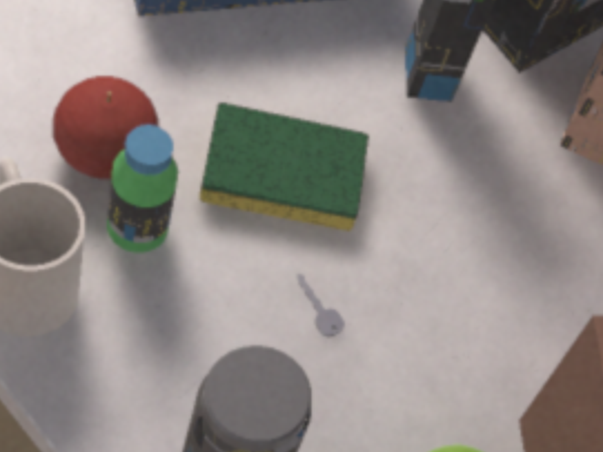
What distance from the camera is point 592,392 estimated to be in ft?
3.195

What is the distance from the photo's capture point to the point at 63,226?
1.079 m

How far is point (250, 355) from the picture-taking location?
94.4cm

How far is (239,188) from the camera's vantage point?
45.19 inches
